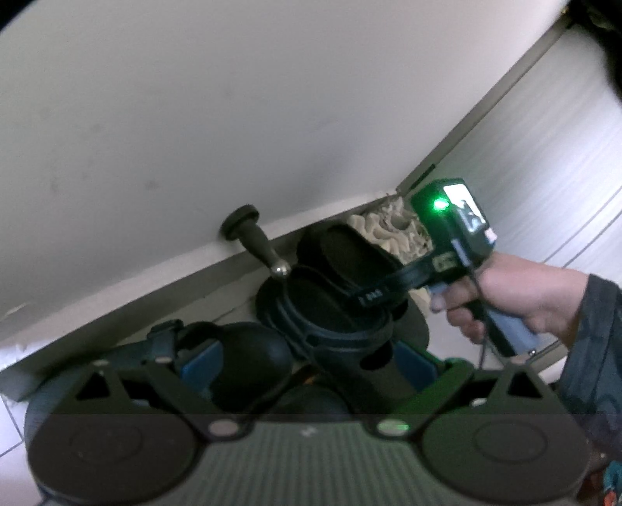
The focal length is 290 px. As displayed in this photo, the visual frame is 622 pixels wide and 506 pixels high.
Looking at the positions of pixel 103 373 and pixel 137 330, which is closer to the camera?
pixel 103 373

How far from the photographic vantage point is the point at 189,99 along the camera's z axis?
0.117 meters

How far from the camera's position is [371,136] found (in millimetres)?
336

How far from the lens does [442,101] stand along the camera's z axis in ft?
1.304

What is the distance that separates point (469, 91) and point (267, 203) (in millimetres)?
525

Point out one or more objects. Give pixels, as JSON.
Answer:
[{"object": "held slide", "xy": [350, 253]}, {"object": "door", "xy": [543, 156]}]

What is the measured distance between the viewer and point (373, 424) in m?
0.057

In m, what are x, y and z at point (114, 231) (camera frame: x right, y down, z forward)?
(-0.130, -0.028, 0.152)

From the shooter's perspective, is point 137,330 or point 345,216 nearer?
point 137,330

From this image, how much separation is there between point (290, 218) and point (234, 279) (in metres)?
0.112

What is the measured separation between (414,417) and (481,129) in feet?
2.836

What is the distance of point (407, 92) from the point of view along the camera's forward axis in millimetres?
286

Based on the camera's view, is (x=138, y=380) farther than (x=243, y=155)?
No

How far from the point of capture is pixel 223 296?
0.355 meters

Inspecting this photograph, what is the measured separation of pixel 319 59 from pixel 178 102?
102 mm

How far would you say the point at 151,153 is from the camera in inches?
5.08

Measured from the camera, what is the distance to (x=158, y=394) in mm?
75

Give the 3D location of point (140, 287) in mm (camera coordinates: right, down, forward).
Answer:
(-147, 12, 210)
